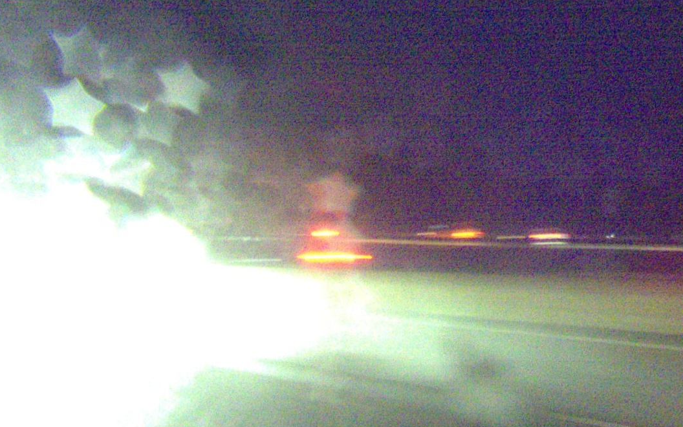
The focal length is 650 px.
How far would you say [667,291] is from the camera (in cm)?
952

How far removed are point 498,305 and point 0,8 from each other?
1086 centimetres

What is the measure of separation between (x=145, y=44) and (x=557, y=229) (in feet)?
162

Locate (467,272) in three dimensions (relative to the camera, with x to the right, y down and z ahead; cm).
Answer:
(295, 134, 1488)

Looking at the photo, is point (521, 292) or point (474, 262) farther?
point (474, 262)

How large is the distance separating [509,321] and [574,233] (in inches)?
1531

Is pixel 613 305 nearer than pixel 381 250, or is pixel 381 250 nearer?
pixel 613 305

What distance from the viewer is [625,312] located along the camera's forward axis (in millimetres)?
9888

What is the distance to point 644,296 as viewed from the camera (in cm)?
976

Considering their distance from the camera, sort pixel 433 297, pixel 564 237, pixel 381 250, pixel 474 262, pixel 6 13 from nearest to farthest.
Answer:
pixel 6 13 < pixel 433 297 < pixel 474 262 < pixel 381 250 < pixel 564 237

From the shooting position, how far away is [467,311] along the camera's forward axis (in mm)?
11882

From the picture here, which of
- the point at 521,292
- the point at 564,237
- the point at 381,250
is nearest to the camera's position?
the point at 521,292

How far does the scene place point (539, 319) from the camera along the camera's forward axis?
35.3 ft

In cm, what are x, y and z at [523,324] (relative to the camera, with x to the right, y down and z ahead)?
(315, 186, 1092)

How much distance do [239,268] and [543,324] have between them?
896 cm

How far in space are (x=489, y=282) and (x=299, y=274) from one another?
535 cm

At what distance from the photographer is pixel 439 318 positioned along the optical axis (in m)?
11.9

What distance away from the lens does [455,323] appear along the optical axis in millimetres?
10957

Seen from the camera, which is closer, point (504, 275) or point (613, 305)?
point (613, 305)

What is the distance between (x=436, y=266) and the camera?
51.0ft

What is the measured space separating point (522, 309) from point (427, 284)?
223 centimetres

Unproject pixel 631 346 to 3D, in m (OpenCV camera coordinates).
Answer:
(4.12, 1.83, 8.90)

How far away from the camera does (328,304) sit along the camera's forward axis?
14.2 meters
